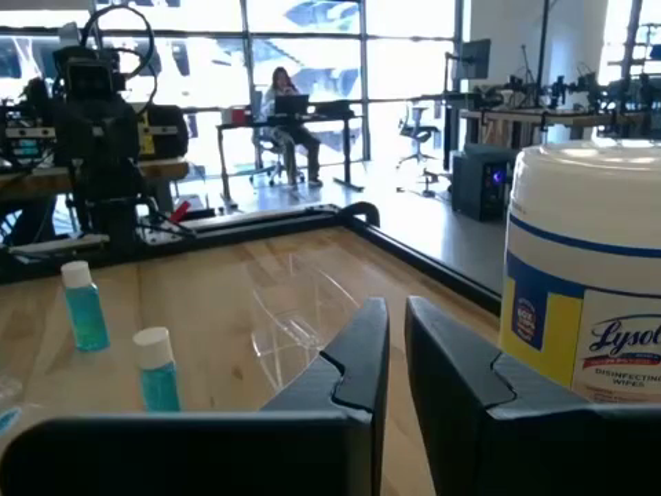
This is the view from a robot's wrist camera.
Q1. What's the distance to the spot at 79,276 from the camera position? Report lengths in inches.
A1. Estimated at 17.9 inches.

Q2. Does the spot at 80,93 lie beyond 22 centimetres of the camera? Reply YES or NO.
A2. YES

